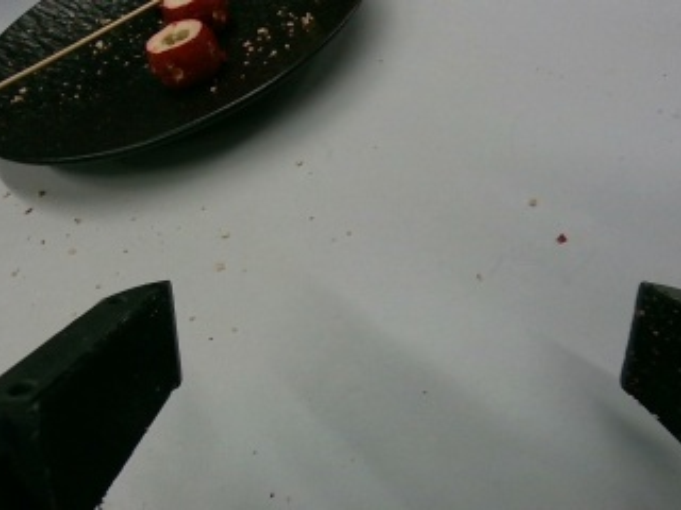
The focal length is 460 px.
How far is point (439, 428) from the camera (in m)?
0.112
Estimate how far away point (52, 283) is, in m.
0.169
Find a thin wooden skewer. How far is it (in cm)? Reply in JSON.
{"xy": [86, 39], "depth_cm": 24.9}
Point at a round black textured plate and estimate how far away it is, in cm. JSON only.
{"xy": [90, 111], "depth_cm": 21.0}
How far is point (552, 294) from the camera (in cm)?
12.5
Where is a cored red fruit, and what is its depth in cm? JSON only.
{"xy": [186, 58], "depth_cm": 19.2}
